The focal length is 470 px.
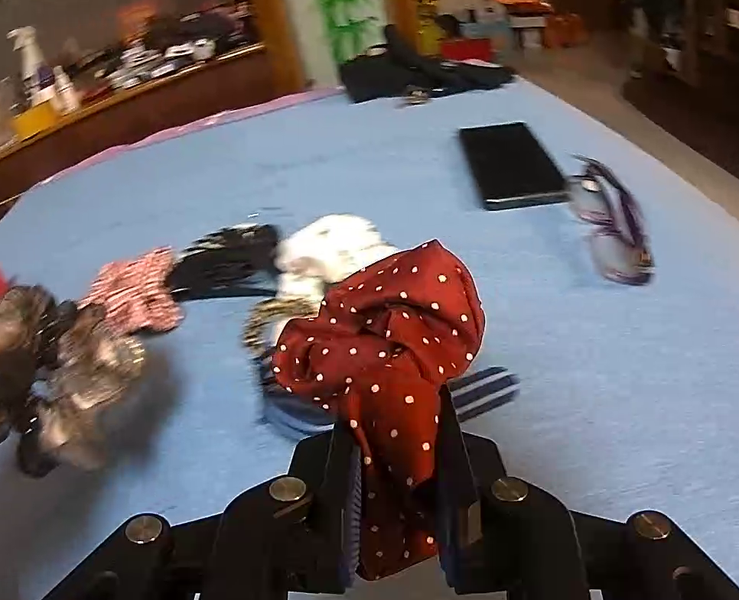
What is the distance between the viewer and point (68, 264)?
438mm

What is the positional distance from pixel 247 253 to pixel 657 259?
0.932 feet

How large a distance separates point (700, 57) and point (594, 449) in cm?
319.1

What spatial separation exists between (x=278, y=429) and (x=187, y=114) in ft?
2.661

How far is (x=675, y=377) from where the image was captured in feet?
0.672

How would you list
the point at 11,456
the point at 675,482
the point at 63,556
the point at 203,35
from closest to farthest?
the point at 675,482
the point at 63,556
the point at 11,456
the point at 203,35

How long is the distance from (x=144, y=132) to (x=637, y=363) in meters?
0.949

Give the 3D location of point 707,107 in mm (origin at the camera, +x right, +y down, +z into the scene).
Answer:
(1883, -1058, 1957)

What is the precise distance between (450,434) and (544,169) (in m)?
0.343

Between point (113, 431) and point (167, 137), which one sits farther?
point (167, 137)

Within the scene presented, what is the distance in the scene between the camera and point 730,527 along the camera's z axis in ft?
0.455

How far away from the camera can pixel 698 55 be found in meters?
2.110

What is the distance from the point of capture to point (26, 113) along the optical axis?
751 mm

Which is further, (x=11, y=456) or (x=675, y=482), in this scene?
(x=11, y=456)

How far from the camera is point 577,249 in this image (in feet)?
0.985

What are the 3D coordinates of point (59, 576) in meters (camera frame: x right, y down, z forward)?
(-0.168, 0.151, 0.179)

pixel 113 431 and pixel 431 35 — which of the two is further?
pixel 431 35

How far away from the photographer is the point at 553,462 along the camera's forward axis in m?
0.192

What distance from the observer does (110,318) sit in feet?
1.002

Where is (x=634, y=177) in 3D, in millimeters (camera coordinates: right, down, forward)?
(234, -106, 358)

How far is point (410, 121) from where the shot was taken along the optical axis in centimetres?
54.3

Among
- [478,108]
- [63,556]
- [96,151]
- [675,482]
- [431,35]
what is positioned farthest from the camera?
[431,35]

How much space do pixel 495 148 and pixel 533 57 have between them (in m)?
3.825
